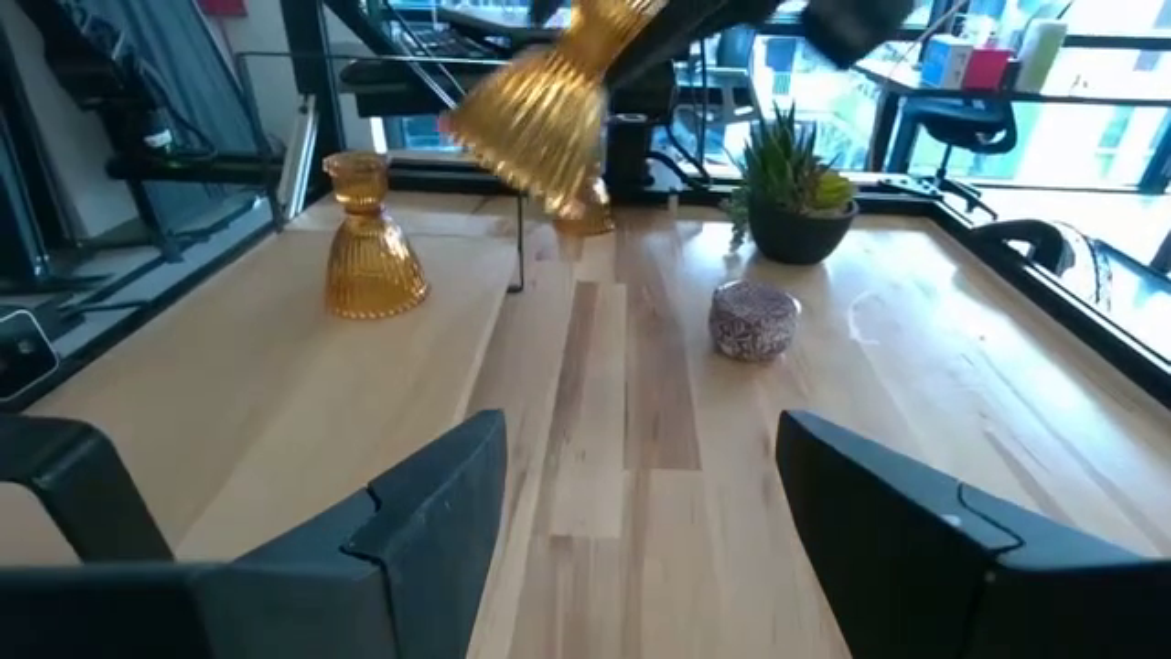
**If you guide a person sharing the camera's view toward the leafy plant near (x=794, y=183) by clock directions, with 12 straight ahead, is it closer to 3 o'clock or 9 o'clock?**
3 o'clock

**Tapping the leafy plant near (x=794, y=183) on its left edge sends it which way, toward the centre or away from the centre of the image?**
away from the centre

